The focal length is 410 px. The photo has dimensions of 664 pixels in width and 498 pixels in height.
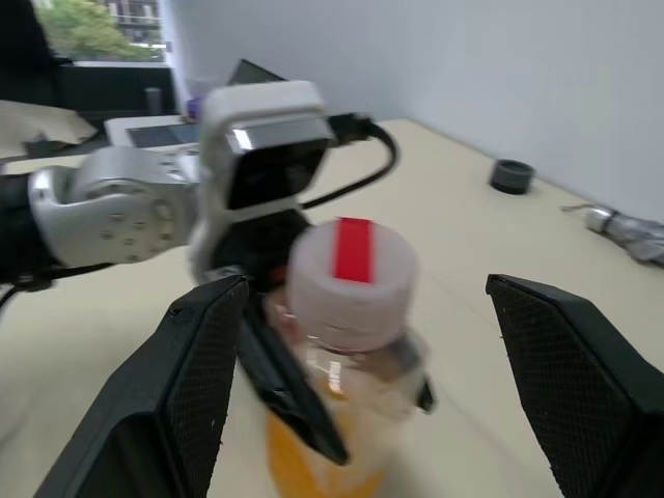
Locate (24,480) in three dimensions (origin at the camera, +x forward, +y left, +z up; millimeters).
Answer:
(232, 173, -132)

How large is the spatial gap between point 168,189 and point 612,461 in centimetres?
22.4

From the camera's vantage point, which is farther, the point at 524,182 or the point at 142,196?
the point at 524,182

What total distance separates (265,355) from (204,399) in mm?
75

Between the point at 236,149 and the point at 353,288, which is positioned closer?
the point at 353,288

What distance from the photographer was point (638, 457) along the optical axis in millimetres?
59

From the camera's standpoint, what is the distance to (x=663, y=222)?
1.914 feet

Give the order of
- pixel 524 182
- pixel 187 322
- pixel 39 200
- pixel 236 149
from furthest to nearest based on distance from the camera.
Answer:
pixel 524 182
pixel 39 200
pixel 236 149
pixel 187 322

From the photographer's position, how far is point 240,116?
0.150 metres

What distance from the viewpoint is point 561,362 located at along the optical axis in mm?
73

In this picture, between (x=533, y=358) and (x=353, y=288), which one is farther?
(x=353, y=288)

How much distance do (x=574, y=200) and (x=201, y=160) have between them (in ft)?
2.183

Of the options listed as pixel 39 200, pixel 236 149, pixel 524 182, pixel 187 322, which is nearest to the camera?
pixel 187 322

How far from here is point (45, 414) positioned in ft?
0.872

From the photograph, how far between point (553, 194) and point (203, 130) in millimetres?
664

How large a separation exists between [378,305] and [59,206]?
187 mm

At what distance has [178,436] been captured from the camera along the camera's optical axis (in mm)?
61

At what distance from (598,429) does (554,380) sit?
0.012 m

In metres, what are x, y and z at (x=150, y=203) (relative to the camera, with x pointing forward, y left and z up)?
(0.228, 0.099, 0.026)

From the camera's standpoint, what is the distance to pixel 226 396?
0.278 feet

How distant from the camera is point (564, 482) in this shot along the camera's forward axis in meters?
0.072

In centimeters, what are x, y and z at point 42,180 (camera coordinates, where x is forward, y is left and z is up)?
(21.8, 15.4, 3.8)

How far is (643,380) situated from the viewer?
6.1 centimetres
